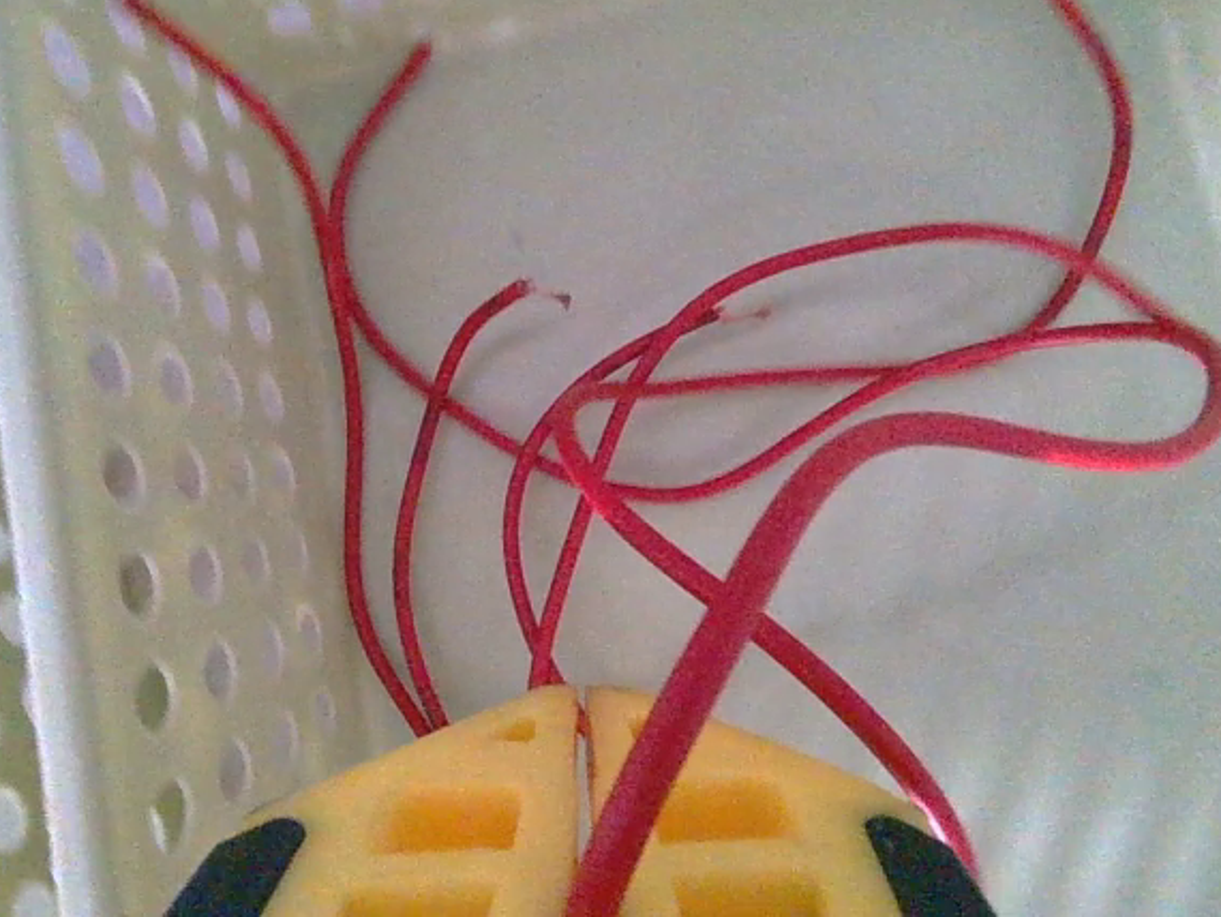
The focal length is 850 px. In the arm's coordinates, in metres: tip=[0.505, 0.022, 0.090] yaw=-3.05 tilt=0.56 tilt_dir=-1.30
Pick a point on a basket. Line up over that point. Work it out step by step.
Basket: pixel (688, 80)
Where the gripper would land: (613, 626)
Offset right in the image ~ 0.017 m
Offset up in the image ~ 0.113 m
Image right, in the arm's axes = (cos(yaw), sin(yaw)) = (cos(-3.05), sin(-3.05)) = (-0.996, -0.091)
Image up, in the arm's axes = (-sin(yaw), cos(yaw)) = (0.091, -0.996)
Move = offset right * image right + offset up * image up = 0.017 * (-0.996, -0.091) + 0.113 * (0.091, -0.996) = (-0.007, -0.114) m
New position = tip + move = (0.505, 0.022) + (-0.007, -0.114) = (0.498, -0.092) m
Length of the move = sqrt((-0.007)**2 + (-0.114)**2) = 0.114 m
Lined up before the move (within 0.02 m)? 0.114 >= 0.02, so no
